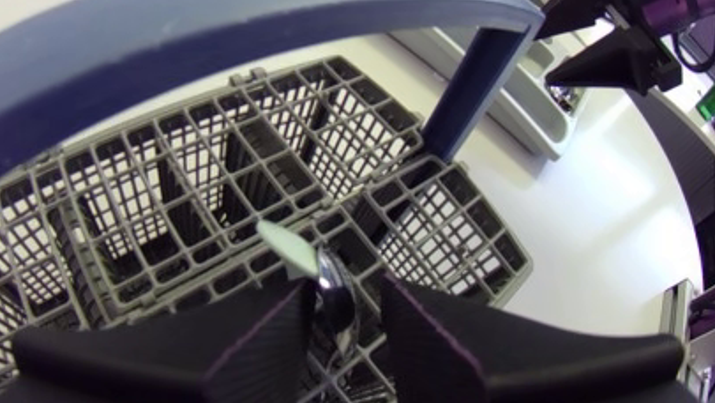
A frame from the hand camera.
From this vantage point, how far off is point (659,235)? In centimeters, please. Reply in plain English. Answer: Seen from the camera, point (659,235) lies at a depth of 44.2 centimeters.
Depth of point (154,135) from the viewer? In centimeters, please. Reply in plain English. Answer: The distance between the lens and point (154,135) is 14.9 centimeters.
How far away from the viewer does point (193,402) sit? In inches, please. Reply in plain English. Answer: The range from the camera to point (193,402) is 1.5 inches.
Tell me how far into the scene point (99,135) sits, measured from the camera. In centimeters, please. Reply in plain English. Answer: The distance from the camera to point (99,135) is 13.6 centimeters.
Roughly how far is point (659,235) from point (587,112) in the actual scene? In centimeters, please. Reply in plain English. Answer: The distance from point (659,235) to point (587,112) is 22.2 centimeters.
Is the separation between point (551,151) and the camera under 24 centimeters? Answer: no
